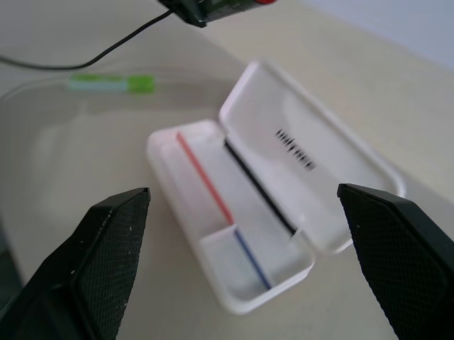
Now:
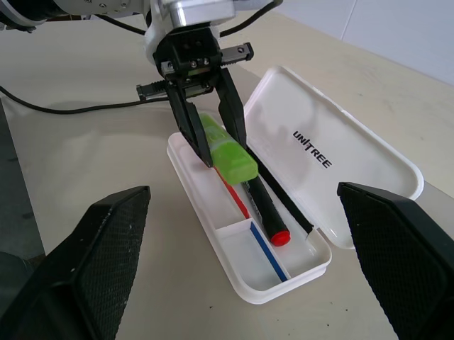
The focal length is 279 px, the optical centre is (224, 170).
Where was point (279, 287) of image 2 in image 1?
[265, 296]
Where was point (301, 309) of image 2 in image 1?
[285, 315]
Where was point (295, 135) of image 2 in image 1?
[279, 134]
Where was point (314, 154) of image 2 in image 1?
[299, 155]
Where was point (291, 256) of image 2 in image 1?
[275, 261]
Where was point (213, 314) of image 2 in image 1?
[197, 327]
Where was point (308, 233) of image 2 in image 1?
[290, 237]
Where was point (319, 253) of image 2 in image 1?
[302, 258]
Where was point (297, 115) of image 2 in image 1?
[280, 113]
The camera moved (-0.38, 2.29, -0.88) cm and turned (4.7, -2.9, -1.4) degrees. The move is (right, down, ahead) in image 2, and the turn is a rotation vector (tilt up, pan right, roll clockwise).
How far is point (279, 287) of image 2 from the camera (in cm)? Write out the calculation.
In image 1: (265, 296)
Lens distortion: small
With the camera's turn undone = (265, 296) rotated by (-4.7, 2.9, 1.4) degrees = (278, 327)
Parallax in y = 327 - 287 = 40 px
Pixels from centre = 327 - 170 = 157 px
Depth = (focal length · move down - pixels from centre · move ahead) / parallax = (279 · 2.29 - 157 · (-0.88)) / 40 = (638.91 - (-138.16)) / 40 = 777.07 / 40 = 19.4 cm
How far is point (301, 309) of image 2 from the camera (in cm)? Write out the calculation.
In image 1: (285, 315)
Lens distortion: small
With the camera's turn undone = (285, 315) rotated by (-4.7, 2.9, 1.4) degrees = (299, 349)
Parallax in y = 349 - 309 = 40 px
Pixels from centre = 349 - 170 = 179 px
Depth = (focal length · move down - pixels from centre · move ahead) / parallax = (279 · 2.29 - 179 · (-0.88)) / 40 = (638.91 - (-157.52)) / 40 = 796.43 / 40 = 19.9 cm
